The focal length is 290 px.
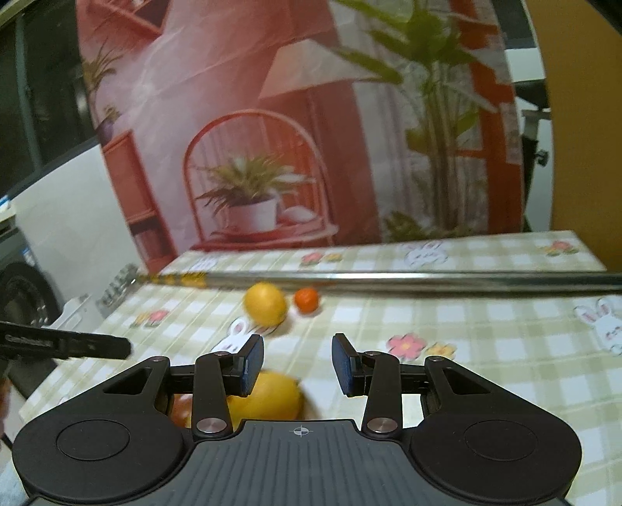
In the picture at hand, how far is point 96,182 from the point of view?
1134 mm

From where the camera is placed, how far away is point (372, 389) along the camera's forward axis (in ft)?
0.24

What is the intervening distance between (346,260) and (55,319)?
1.50 meters

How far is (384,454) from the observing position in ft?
0.16

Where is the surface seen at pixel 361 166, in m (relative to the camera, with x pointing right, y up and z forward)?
(0.148, 0.250, 0.646)

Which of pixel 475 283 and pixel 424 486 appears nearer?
pixel 424 486

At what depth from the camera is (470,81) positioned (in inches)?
17.95

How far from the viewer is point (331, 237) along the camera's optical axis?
76.4 centimetres

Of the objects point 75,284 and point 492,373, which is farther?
point 75,284

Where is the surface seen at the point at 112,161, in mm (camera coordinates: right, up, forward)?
(-637, 378, 794)

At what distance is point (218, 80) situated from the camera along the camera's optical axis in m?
0.60

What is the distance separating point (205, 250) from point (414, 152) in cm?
67.1

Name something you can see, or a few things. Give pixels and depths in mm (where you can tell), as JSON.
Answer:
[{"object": "yellow fruit", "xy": [268, 396], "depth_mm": 214}, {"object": "apple", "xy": [180, 408]}]

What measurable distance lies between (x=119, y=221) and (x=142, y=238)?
0.49m

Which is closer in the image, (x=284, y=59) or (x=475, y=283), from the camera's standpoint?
(x=475, y=283)

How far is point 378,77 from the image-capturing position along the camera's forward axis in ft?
1.71

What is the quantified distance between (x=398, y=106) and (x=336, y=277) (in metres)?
0.43

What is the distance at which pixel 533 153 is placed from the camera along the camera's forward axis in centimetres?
62.8
